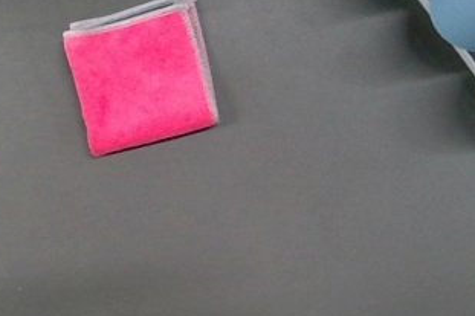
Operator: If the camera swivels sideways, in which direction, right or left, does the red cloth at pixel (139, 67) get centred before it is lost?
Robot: left
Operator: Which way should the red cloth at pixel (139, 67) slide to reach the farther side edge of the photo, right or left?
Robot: right
